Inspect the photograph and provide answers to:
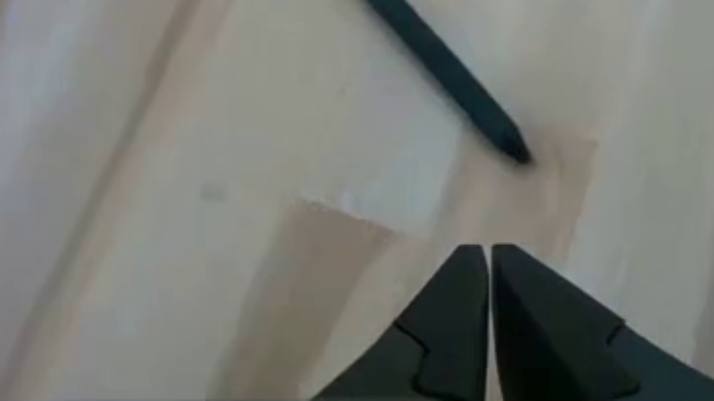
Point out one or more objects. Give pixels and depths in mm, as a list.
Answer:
- black pen (394,10): 212 mm

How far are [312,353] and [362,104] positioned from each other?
7.9cm

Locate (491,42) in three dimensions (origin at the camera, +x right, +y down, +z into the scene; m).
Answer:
(0.047, -0.055, 0.212)

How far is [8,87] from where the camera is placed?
0.21 meters

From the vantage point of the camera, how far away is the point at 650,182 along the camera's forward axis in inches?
7.84

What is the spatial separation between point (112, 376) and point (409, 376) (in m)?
0.15

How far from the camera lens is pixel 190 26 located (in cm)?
21.6

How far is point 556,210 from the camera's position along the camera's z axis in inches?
7.79

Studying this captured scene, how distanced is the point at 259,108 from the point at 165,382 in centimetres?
8.7

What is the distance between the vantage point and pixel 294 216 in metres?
0.20

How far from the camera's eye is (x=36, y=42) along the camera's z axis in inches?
8.51

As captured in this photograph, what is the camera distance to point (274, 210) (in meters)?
0.20

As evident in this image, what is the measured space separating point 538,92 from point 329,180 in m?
0.08

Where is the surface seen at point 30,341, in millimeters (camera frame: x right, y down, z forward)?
(-92, 40, 194)

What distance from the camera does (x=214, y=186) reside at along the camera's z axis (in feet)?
0.67
